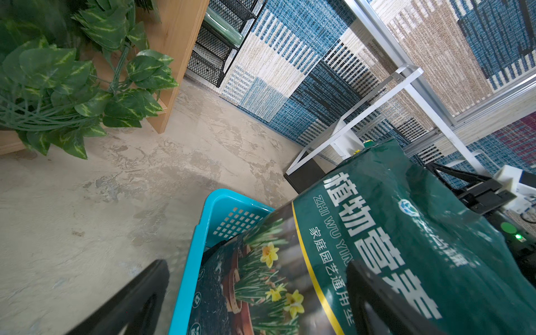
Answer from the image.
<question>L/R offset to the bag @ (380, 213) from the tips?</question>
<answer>right: 12.0 cm</answer>
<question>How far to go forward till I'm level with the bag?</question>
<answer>8.3 cm</answer>
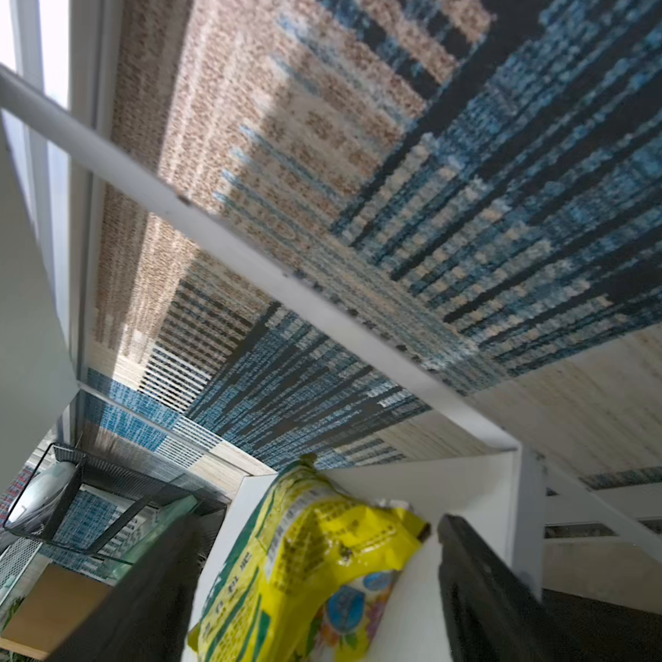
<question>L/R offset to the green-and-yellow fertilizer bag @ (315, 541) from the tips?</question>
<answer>left: 0.2 cm</answer>
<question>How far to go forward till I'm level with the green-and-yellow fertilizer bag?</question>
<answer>1.5 cm</answer>
